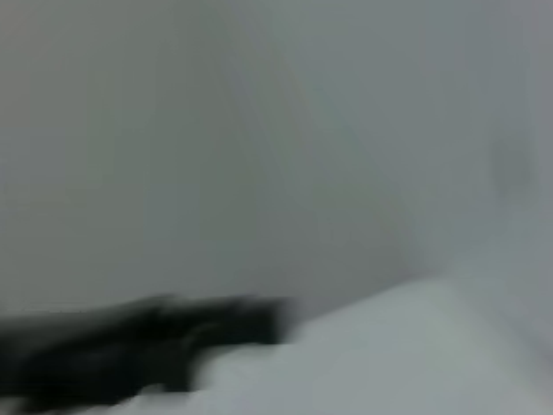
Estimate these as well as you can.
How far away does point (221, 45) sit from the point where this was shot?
Estimated at 31.1 inches.

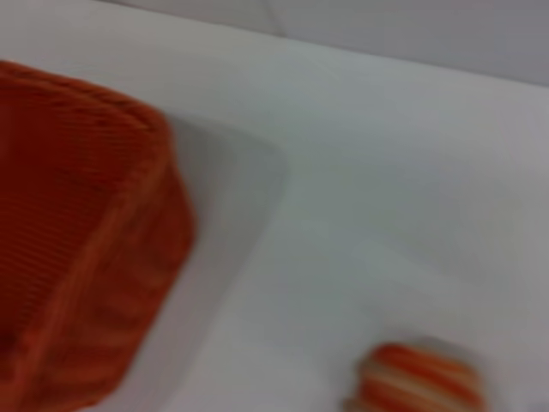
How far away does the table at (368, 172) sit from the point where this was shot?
Estimated at 16.9 inches.

